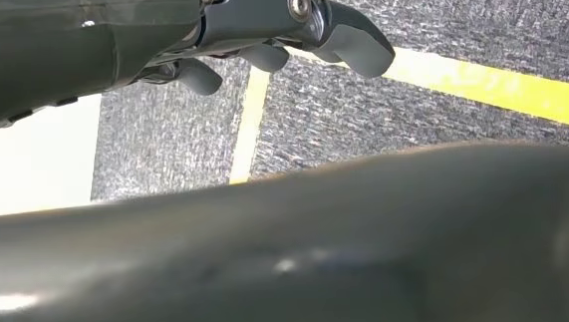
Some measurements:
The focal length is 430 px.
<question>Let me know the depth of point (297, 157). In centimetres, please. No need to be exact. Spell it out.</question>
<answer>Sixty-six centimetres.</answer>
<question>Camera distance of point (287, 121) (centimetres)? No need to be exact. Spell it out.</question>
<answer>Sixty-seven centimetres.</answer>
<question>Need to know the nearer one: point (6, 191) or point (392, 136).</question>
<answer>Point (392, 136).</answer>
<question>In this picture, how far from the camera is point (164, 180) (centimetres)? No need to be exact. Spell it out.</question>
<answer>Eighty-nine centimetres.</answer>
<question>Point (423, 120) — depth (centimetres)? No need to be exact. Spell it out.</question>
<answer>Fifty-four centimetres.</answer>
